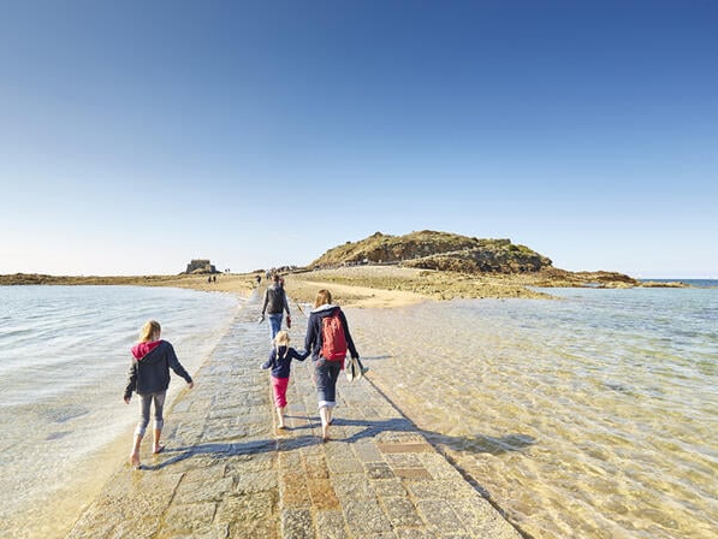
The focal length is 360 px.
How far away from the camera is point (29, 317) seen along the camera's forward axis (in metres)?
21.7

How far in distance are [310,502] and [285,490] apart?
323 millimetres

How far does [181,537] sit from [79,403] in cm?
614

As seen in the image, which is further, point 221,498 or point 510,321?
point 510,321

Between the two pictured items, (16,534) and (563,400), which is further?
(563,400)

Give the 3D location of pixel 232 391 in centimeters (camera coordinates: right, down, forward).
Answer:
(-229, 222, 644)

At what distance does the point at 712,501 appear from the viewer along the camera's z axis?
4109 mm

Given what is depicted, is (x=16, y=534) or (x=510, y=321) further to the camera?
(x=510, y=321)

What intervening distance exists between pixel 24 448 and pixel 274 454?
419 centimetres

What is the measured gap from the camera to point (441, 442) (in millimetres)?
5241

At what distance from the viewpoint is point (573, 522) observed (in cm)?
364

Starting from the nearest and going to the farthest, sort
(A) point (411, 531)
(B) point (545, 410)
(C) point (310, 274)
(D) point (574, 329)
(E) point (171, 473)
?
(A) point (411, 531) → (E) point (171, 473) → (B) point (545, 410) → (D) point (574, 329) → (C) point (310, 274)

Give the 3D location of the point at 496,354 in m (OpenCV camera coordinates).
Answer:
(4.02, 2.52, 10.83)

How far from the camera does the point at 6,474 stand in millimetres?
4508

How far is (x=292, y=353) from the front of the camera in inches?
197

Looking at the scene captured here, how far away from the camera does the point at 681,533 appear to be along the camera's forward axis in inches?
140

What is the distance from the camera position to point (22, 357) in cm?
1094

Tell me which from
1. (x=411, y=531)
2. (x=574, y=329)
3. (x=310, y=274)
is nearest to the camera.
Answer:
(x=411, y=531)

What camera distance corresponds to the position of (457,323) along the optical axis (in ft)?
54.9

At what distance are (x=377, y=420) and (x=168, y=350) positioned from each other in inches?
119

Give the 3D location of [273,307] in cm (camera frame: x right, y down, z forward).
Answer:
(-217, 97, 904)

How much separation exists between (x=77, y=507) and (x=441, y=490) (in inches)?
154

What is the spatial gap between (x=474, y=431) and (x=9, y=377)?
36.8 ft
